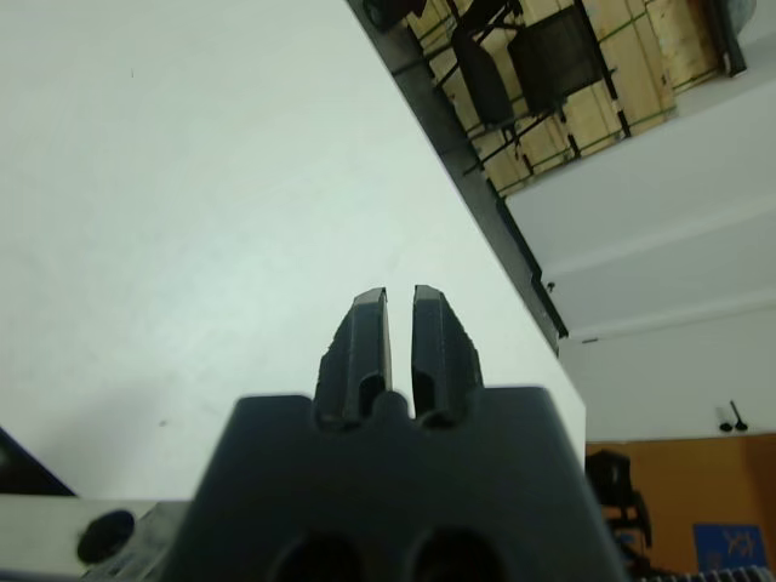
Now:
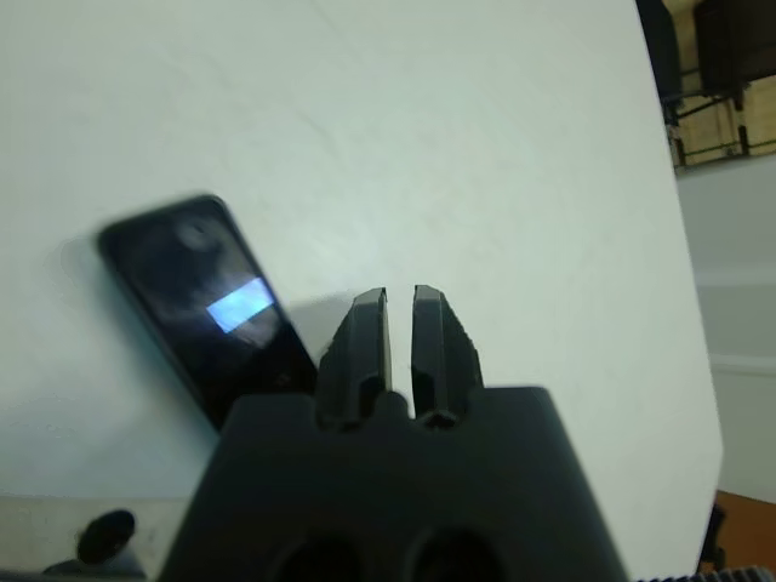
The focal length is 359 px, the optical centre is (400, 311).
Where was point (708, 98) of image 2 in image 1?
[535, 118]
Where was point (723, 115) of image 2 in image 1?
[552, 128]
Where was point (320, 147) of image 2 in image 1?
[31, 264]
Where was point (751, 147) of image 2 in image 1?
[579, 151]
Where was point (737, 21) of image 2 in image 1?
[544, 49]
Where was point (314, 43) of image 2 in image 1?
[16, 188]
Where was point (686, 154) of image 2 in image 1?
[533, 166]
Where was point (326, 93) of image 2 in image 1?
[33, 222]
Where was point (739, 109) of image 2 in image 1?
[563, 121]
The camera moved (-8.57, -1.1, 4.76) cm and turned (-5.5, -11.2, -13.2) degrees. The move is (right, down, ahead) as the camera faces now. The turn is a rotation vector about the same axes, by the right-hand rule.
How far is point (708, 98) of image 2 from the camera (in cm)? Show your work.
In image 1: (535, 118)
Lens distortion: too large to triangulate
Depth ~ 160.5 cm
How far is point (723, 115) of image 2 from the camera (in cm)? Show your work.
In image 1: (552, 128)
Lens distortion: too large to triangulate
Depth ~ 182.2 cm
